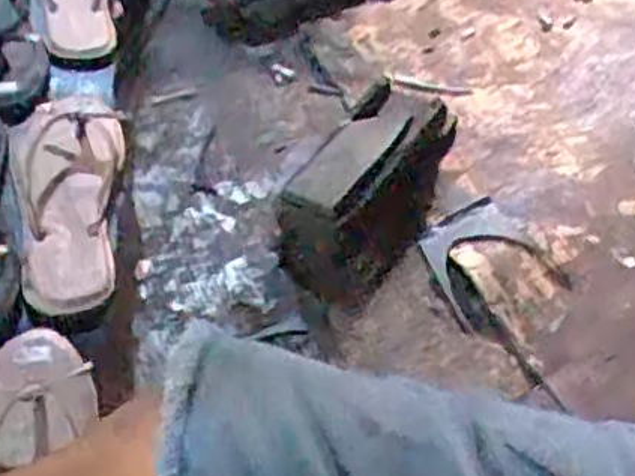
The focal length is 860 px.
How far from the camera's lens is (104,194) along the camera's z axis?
76.7cm

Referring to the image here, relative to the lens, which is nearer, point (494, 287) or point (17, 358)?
point (17, 358)

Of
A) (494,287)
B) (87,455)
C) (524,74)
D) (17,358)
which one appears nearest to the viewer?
(87,455)

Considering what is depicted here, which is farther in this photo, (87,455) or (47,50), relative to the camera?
(47,50)

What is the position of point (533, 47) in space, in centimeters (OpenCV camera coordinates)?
(25.3, -22.3, 98.7)

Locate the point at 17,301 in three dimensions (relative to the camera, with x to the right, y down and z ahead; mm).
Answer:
(-229, 48, 683)

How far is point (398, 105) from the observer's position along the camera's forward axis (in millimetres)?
859

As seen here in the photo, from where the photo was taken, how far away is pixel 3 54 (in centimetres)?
81.0

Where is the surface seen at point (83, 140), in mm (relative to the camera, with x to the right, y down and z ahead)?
(-211, -89, 796)

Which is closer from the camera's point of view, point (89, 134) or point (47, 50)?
point (89, 134)

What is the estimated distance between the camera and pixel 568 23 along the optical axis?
101.9 centimetres

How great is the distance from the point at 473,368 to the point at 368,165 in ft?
0.688

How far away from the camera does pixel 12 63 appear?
2.697 feet

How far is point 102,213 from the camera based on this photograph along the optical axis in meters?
0.764

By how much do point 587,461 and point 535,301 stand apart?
308mm

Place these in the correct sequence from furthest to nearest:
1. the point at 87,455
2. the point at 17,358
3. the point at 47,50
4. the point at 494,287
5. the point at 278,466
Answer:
the point at 47,50 → the point at 494,287 → the point at 17,358 → the point at 87,455 → the point at 278,466

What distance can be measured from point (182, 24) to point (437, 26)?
300mm

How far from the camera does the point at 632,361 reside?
723mm

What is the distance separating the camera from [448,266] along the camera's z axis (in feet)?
2.556

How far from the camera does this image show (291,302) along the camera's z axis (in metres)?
0.768

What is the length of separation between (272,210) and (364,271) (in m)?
0.104

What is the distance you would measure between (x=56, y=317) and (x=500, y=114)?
49.1 centimetres

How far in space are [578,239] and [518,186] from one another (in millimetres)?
80
